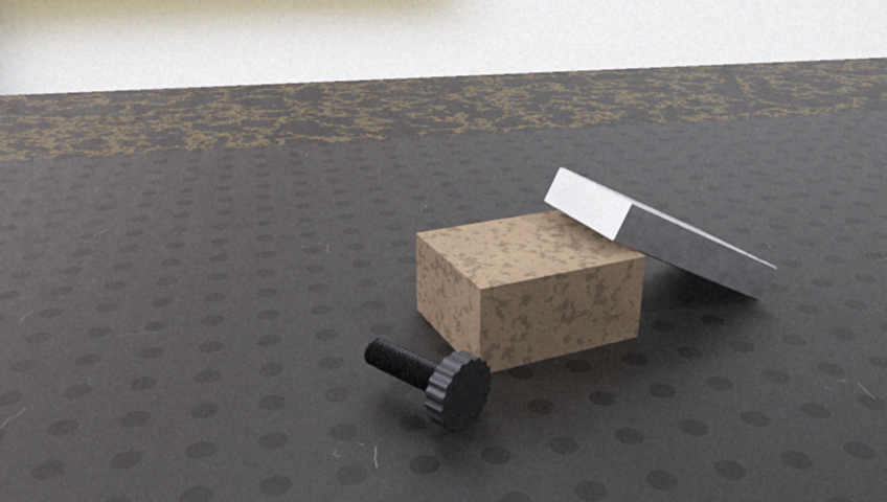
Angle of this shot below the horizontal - 23 degrees
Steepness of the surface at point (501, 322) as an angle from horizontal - 90 degrees
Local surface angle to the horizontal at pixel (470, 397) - 90 degrees
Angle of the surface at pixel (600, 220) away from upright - 27 degrees
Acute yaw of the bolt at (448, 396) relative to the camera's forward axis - 48 degrees
